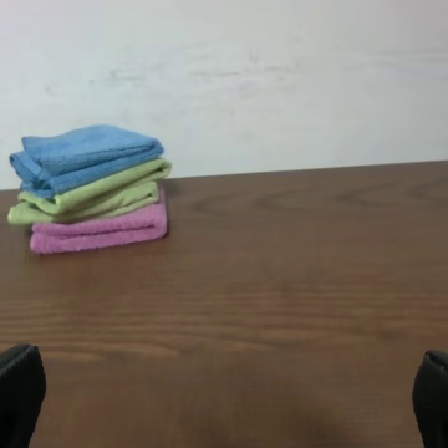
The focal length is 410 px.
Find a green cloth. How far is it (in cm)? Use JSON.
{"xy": [125, 192], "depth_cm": 48.4}
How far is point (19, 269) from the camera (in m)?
0.442
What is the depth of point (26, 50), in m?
0.590
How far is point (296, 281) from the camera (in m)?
0.392
